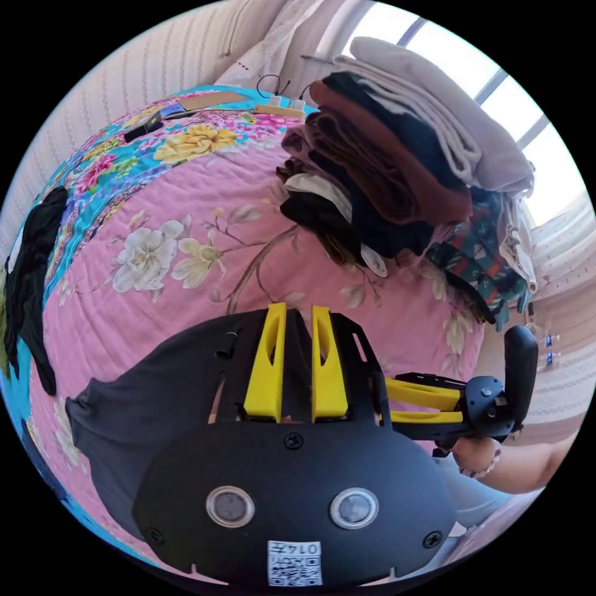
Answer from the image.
From the viewpoint of this photo, the spot at (354, 292) is 24 centimeters away.
Seen from the camera, the spot at (286, 281) lies at a depth of 22 centimeters.
Ranking the spot at (367, 195) and the spot at (450, 365) by depth, the farther comes out as the spot at (450, 365).
The spot at (354, 292) and the spot at (321, 274) sit about 6 centimeters from each other.
In this image, the depth of the spot at (321, 274) is roughly 24 centimeters.
